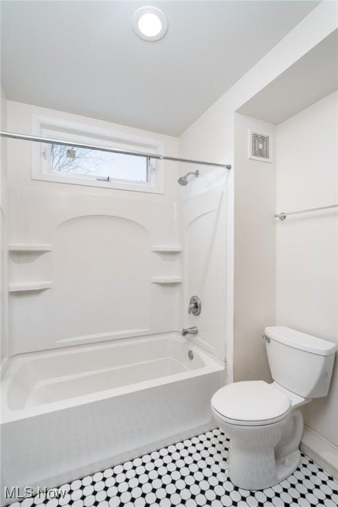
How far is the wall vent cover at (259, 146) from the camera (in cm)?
181.3
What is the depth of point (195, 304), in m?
2.174
